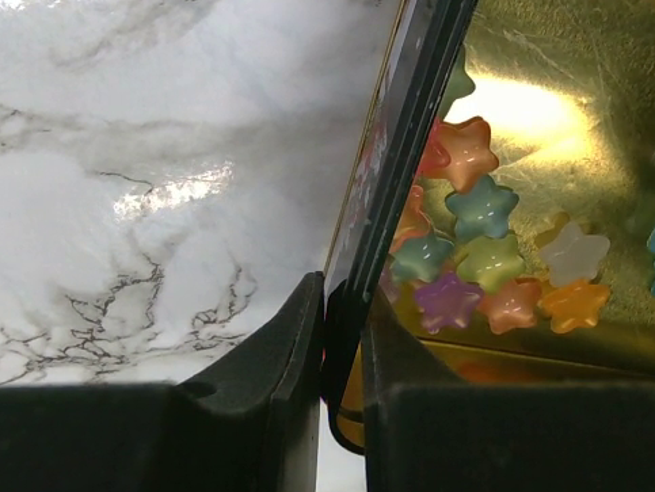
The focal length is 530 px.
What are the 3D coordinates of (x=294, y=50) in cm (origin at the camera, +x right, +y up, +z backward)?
(-0.8, 5.0, -13.4)

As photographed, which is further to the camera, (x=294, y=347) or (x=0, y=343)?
(x=0, y=343)

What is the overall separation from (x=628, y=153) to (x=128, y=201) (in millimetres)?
145

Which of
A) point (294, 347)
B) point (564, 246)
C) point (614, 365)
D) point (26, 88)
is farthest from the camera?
point (614, 365)

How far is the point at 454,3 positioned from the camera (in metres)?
0.084

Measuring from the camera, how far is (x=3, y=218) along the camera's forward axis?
0.507 ft

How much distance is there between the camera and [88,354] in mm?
179

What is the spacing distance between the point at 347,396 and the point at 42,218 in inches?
3.90

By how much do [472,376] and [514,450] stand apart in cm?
14.2

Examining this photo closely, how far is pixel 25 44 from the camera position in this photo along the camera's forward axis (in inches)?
5.19

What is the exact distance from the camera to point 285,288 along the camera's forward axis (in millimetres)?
171

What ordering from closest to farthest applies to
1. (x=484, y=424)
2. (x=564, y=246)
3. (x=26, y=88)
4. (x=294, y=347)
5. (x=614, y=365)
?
1. (x=484, y=424)
2. (x=294, y=347)
3. (x=26, y=88)
4. (x=564, y=246)
5. (x=614, y=365)

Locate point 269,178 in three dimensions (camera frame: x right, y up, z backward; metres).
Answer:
(-0.016, 0.019, -0.151)

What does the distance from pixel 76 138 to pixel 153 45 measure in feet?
0.109

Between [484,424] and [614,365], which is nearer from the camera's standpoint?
[484,424]

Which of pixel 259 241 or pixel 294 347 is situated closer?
pixel 294 347

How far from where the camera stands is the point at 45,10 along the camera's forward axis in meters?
0.128

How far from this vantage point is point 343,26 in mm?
132

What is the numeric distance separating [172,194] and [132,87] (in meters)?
0.031

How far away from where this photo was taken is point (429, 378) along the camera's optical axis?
0.079 m

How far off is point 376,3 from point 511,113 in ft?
0.155

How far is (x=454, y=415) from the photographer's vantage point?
0.032m

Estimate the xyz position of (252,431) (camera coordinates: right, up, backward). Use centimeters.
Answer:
(-0.8, -1.9, -5.6)
